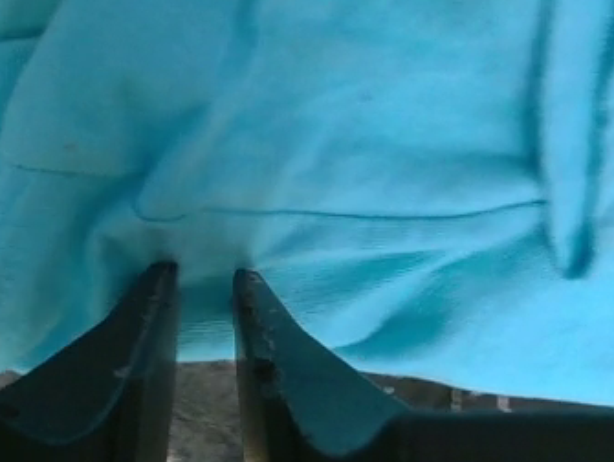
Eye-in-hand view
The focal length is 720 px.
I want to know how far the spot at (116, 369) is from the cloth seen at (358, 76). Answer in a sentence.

The actual distance between the spot at (116, 369) and the cloth seen at (358, 76) is close to 2.9 inches.

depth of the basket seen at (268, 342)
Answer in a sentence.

I'd need a view that shows the basket, and this one doesn't.

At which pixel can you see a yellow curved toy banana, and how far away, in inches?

I don't see a yellow curved toy banana.

